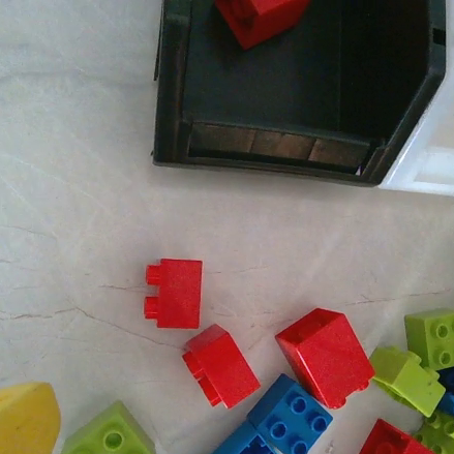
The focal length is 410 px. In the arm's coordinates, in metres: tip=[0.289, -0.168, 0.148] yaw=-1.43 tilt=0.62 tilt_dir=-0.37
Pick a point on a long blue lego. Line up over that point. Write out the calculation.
Long blue lego: at (291, 421)
Going straight down, the gripper lands at: (177, 335)
Gap right in the image ≈ 0.056 m
Gap up in the image ≈ -0.045 m
Image right, in the arm's axes = (cos(yaw), sin(yaw)) = (cos(-1.43), sin(-1.43)) = (0.140, -0.990)
Image up, in the arm's axes = (-sin(yaw), cos(yaw)) = (0.990, 0.140)
Move = gap right * image right + gap up * image up = 0.056 * (0.140, -0.990) + (-0.045) * (0.990, 0.140) = (-0.037, -0.062) m
Target = tip + move = (0.289, -0.168) + (-0.037, -0.062) = (0.252, -0.230) m
Length of the move = sqrt((-0.037)^2 + (-0.062)^2) = 0.072 m
Lined up to begin with (within 0.02 m)? 0.072 >= 0.02, so no
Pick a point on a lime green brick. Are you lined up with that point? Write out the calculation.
Lime green brick: at (413, 385)
Going straight down, the gripper lands at: (177, 335)
Gap right in the image ≈ 0.122 m
Gap up in the image ≈ -0.030 m
Image right, in the arm's axes = (cos(yaw), sin(yaw)) = (cos(-1.43), sin(-1.43)) = (0.140, -0.990)
Image up, in the arm's axes = (-sin(yaw), cos(yaw)) = (0.990, 0.140)
Move = gap right * image right + gap up * image up = 0.122 * (0.140, -0.990) + (-0.030) * (0.990, 0.140) = (-0.013, -0.125) m
Target = tip + move = (0.289, -0.168) + (-0.013, -0.125) = (0.276, -0.293) m
Length of the move = sqrt((-0.013)^2 + (-0.125)^2) = 0.126 m
Lined up (within 0.02 m)? 0.126 >= 0.02, so no
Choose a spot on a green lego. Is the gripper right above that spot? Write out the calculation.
Green lego: at (439, 333)
Going straight down, the gripper lands at: (177, 335)
Gap right in the image ≈ 0.152 m
Gap up in the image ≈ -0.005 m
Image right, in the arm's axes = (cos(yaw), sin(yaw)) = (cos(-1.43), sin(-1.43)) = (0.140, -0.990)
Image up, in the arm's axes = (-sin(yaw), cos(yaw)) = (0.990, 0.140)
Move = gap right * image right + gap up * image up = 0.152 * (0.140, -0.990) + (-0.005) * (0.990, 0.140) = (0.016, -0.151) m
Target = tip + move = (0.289, -0.168) + (0.016, -0.151) = (0.305, -0.319) m
Length of the move = sqrt(0.016^2 + (-0.151)^2) = 0.152 m
Lined up (within 0.02 m)? 0.152 >= 0.02, so no
